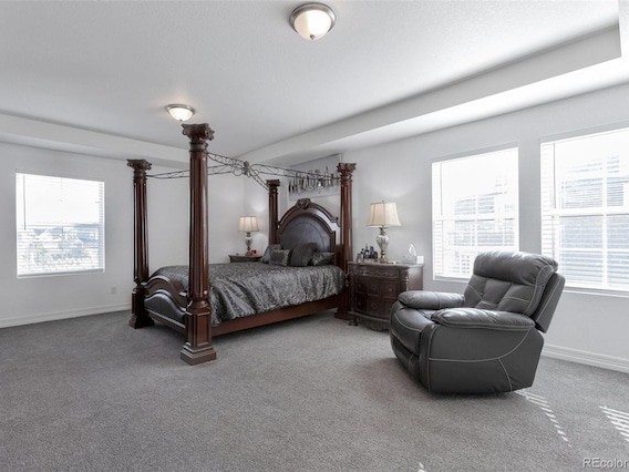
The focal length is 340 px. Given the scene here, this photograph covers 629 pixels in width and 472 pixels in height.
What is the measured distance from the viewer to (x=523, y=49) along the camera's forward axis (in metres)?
2.78

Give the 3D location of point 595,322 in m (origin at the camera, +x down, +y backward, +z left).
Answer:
(0.80, -3.21, -2.56)

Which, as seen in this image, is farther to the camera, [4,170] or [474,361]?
[4,170]

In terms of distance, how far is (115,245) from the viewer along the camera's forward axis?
17.6ft

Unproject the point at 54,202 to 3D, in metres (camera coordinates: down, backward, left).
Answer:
(-0.50, -4.83, 3.85)

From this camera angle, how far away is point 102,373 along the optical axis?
287cm

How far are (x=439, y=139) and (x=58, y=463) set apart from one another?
4547 millimetres

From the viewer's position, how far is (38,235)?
468 cm

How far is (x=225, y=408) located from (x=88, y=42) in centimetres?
288

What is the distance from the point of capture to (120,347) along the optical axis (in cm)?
358

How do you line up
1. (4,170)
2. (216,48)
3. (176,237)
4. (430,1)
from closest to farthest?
(430,1), (216,48), (4,170), (176,237)

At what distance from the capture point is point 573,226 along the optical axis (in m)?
3.36

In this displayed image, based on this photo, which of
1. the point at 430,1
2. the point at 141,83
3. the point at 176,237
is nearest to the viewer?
the point at 430,1

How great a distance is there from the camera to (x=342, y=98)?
367cm

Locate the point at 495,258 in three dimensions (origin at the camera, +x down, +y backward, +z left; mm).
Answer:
(196, -2989, -1558)

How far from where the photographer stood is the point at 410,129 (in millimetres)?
4122

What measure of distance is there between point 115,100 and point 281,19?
7.36ft

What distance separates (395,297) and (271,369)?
1796 millimetres

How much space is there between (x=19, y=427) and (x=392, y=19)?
361 cm

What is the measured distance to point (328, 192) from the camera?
18.0ft

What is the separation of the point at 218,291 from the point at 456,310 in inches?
90.7

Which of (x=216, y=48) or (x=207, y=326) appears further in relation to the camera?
(x=207, y=326)

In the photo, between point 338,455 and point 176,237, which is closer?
point 338,455
